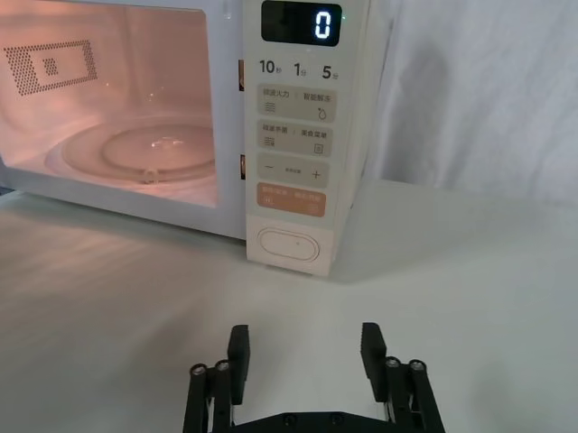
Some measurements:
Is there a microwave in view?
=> Yes, a white microwave is in view.
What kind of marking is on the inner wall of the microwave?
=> A pattern of small dark holes
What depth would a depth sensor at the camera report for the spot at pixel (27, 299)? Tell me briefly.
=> About 30.3 cm.
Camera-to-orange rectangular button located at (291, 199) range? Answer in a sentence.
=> Its depth is about 29.5 cm.
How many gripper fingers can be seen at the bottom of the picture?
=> There are two gripper fingers.
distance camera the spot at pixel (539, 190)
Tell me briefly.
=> About 56.7 cm from the camera.
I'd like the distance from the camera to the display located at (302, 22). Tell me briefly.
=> Estimated at 22.5 cm.
